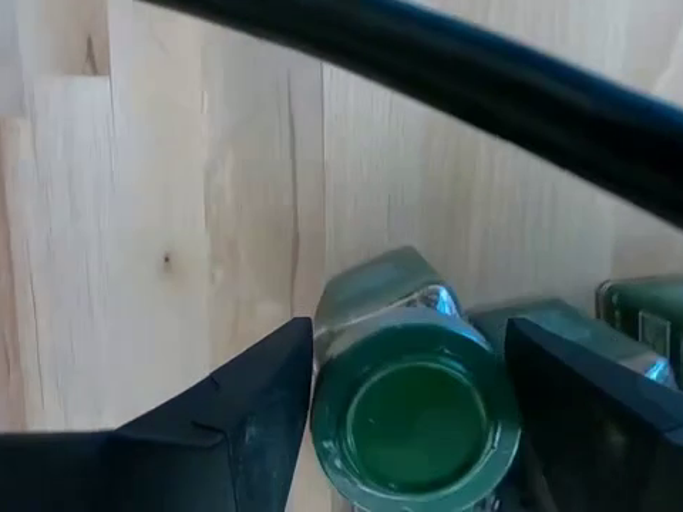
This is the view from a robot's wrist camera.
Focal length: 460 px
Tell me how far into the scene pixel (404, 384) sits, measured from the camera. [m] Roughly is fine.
Estimated at 0.09 m.
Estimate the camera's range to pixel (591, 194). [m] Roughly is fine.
I'd estimate 0.18 m.
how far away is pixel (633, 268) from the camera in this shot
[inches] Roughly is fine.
Roughly 7 in from the viewpoint.
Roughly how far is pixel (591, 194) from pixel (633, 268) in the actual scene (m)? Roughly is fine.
0.04 m
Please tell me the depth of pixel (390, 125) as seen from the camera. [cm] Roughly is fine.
Approximately 19 cm.
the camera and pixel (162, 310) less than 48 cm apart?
Yes.
